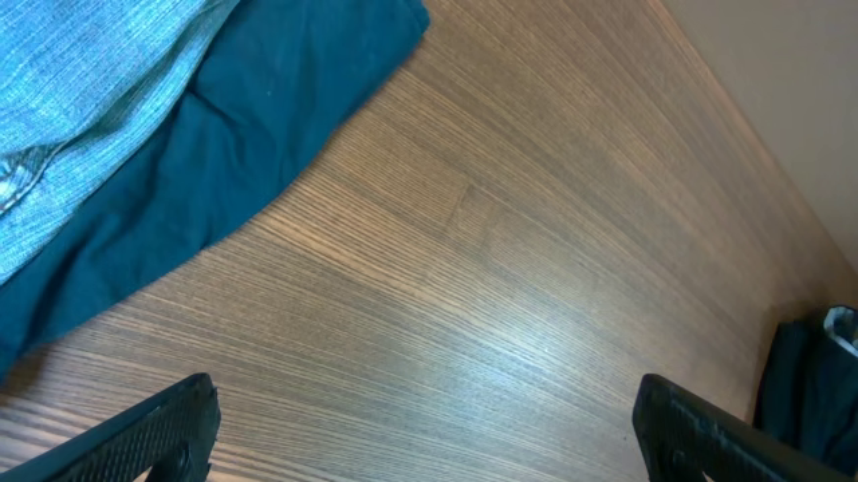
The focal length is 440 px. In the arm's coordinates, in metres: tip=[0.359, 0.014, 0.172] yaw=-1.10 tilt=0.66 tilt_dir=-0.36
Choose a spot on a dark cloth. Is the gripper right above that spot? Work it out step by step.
Dark cloth: at (302, 55)
Going straight down, the gripper lands at: (271, 290)
Error right in the picture ≈ 0.013 m
Error up in the picture ≈ 0.133 m
Picture right, in the arm's axes = (cos(yaw), sin(yaw)) = (cos(-1.10), sin(-1.10)) = (0.454, -0.891)
Picture up, in the arm's axes = (-sin(yaw), cos(yaw)) = (0.891, 0.454)
Move = error right · picture right + error up · picture up = 0.013 · (0.454, -0.891) + 0.133 · (0.891, 0.454) = (0.124, 0.049) m
Target = tip + move = (0.359, 0.014) + (0.124, 0.049) = (0.483, 0.063) m
Length of the move = √(0.124² + 0.049²) = 0.133 m
Lined up (within 0.02 m)? 0.133 ≥ 0.02, so no
